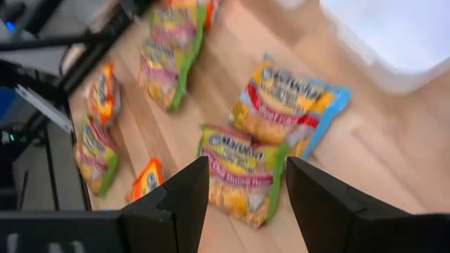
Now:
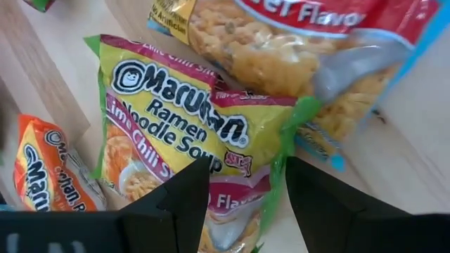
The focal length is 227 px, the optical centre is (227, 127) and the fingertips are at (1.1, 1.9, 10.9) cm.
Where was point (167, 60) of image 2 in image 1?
[231, 134]
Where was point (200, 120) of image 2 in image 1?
[245, 154]
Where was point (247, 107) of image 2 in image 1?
[263, 148]
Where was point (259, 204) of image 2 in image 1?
[269, 190]
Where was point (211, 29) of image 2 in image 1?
[251, 124]
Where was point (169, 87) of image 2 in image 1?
[232, 143]
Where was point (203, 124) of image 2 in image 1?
[246, 155]
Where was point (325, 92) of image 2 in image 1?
[290, 144]
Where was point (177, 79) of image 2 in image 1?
[235, 140]
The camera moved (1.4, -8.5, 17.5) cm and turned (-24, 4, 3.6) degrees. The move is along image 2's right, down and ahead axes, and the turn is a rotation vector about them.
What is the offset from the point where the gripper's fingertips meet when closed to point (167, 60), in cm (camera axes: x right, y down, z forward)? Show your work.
In image 1: (231, 134)
Lens distortion: small
Without the rotation = (231, 134) rotated by (24, -4, -3.6) degrees = (212, 34)
Disparity in x = 212 - 167 = 45 px
Pixels from centre = 212 - 227 = -15 px
Depth = (focal length × move right - pixels from centre × move ahead) / disparity = (227 × 1.4 - (-15) × 17.5) / 45 = (317.8 - (-262.5)) / 45 = 580.3 / 45 = 12.9 cm
Right of the camera = (x - centre x) × depth / focal length = (167 - 227) × 12.9 / 227 = -3.4 cm
Down from the camera = (y - centre y) × depth / focal length = (60 - 127) × 12.9 / 227 = -3.8 cm
Offset = (right, down, depth) - fingertips = (-3.4, -3.8, 12.9) - (1.1, 1.9, 10.9) = (-4.5, -5.7, 2.0) cm
If I closed now, would that point be between the fingertips? no
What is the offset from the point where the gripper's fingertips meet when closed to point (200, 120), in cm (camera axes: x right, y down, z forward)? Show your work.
In image 1: (245, 154)
Lens distortion: small
Without the rotation = (245, 154) rotated by (24, -4, -3.6) degrees = (228, 56)
Disparity in y = 56 - 120 = -64 px
Pixels from centre = 56 - 127 = -71 px
Depth = (focal length × move down - pixels from centre × move ahead) / disparity = (227 × (-8.5) - (-71) × 17.5) / (-64) = (-1929.5 - (-1242.5)) / (-64) = -687 / (-64) = 10.7 cm
Right of the camera = (x - centre x) × depth / focal length = (200 - 227) × 10.7 / 227 = -1.3 cm
Down from the camera = (y - centre y) × depth / focal length = (120 - 127) × 10.7 / 227 = -0.3 cm
Offset = (right, down, depth) - fingertips = (-1.3, -0.3, 10.7) - (1.1, 1.9, 10.9) = (-2.4, -2.2, -0.2) cm
If I closed now, would that point be between the fingertips? no
